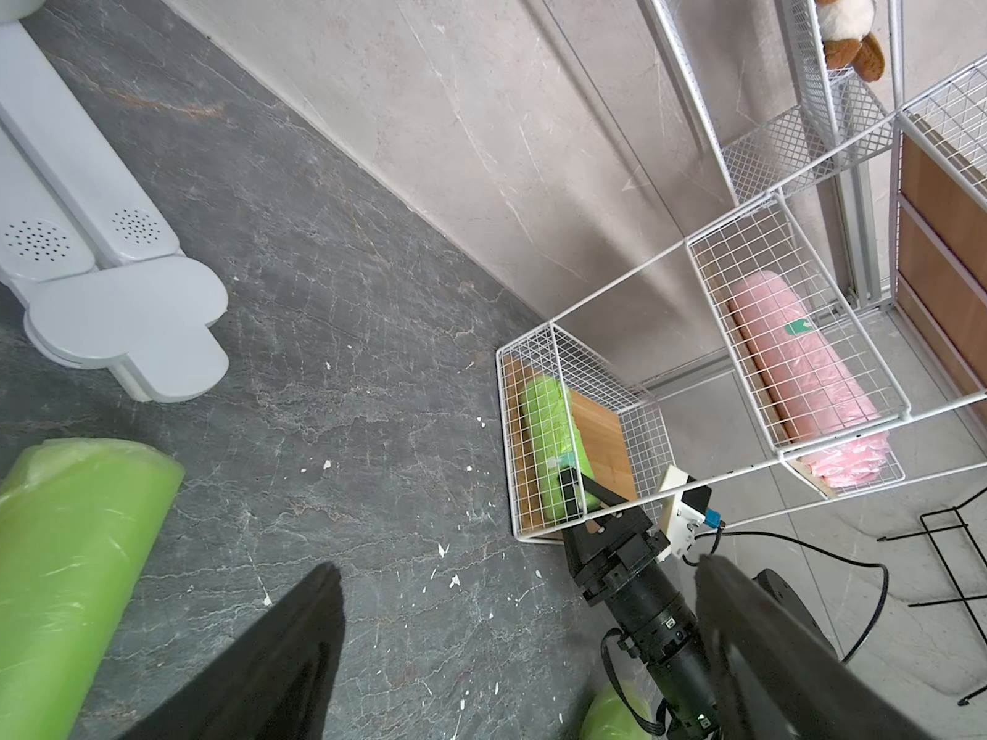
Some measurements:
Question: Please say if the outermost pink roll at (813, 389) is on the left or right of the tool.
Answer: right

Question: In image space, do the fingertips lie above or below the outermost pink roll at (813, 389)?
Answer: below

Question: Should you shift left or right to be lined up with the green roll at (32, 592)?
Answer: left

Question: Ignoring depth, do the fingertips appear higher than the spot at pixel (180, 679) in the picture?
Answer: yes

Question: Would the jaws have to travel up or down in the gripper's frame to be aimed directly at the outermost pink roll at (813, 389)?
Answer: down

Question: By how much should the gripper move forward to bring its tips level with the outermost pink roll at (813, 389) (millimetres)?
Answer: approx. 186 mm

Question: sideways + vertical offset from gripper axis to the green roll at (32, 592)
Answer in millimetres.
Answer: left 168 mm; down 44 mm

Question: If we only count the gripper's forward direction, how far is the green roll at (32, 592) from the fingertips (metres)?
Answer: approx. 0.030 m

